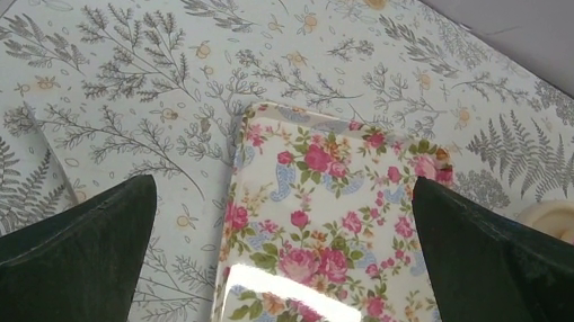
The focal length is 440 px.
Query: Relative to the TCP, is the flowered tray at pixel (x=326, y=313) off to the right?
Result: Yes
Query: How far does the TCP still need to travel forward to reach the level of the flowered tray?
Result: 0.036 meters
